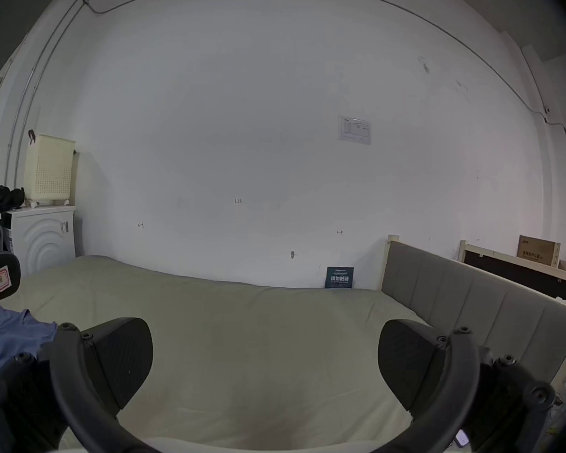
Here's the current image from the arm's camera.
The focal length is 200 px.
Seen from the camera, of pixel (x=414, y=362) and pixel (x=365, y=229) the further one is pixel (x=365, y=229).
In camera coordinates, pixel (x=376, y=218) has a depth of 119.4 centimeters.
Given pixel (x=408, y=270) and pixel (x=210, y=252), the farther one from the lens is pixel (x=210, y=252).
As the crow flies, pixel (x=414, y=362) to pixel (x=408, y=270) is 104.1 centimeters.
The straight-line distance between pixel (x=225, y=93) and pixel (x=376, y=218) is 121.5 centimeters.
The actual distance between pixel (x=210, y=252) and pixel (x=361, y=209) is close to 93.3 centimeters.
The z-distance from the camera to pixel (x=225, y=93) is 103.4 centimeters.
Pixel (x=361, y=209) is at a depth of 118.0 centimeters.
